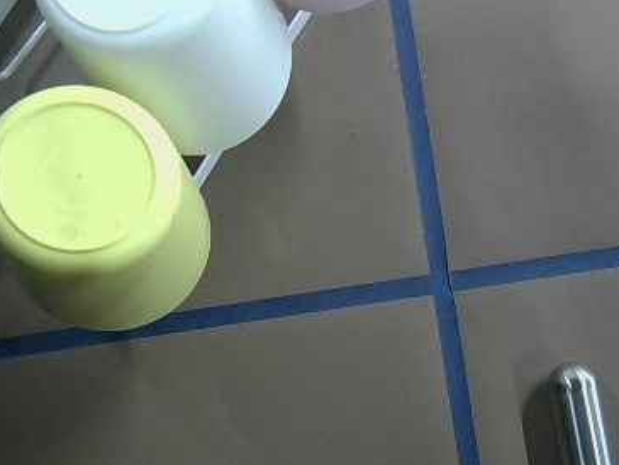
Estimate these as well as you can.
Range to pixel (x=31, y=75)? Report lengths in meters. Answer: 0.403 m
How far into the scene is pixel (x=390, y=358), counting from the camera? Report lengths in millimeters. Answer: 372 mm
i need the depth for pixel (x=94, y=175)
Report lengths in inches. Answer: 9.2 in
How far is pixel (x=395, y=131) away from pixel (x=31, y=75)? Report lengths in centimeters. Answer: 17.9 cm
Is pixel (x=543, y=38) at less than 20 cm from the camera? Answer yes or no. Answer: no
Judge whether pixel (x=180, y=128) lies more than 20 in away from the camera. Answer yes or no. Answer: no
